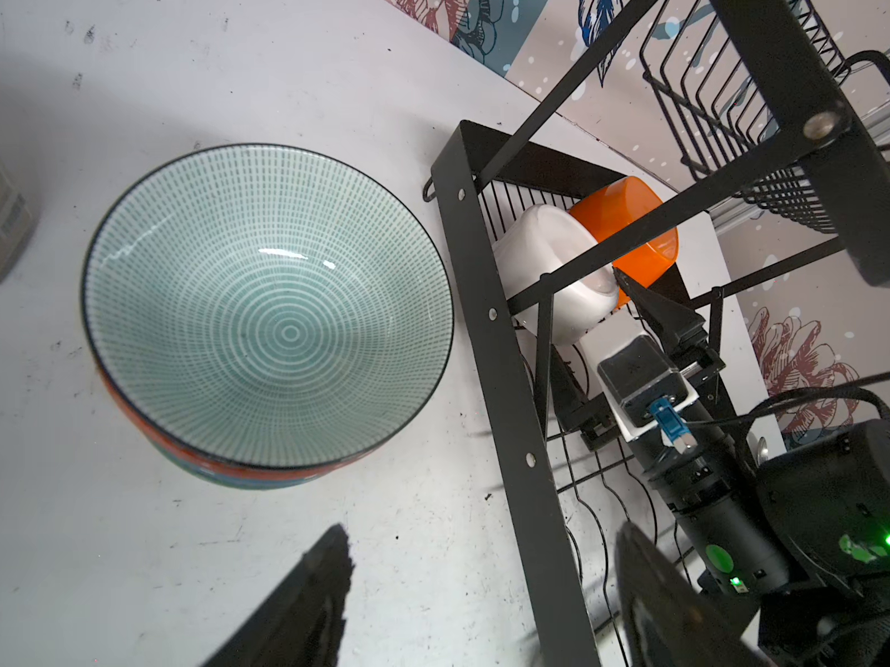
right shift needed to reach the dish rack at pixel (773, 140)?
Yes
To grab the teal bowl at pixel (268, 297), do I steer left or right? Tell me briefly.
Left, I think.
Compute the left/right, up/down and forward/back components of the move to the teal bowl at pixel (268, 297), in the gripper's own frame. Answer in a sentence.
Using the gripper's own axes, the move from the fingertips to the teal bowl at pixel (268, 297) is 9.1 centimeters left, 2.4 centimeters up and 9.2 centimeters forward.
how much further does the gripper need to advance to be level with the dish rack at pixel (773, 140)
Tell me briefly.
Estimated 9.2 centimeters.
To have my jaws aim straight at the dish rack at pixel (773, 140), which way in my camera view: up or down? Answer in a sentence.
It has to go up to point at the dish rack at pixel (773, 140).
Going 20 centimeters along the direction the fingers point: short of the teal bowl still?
No
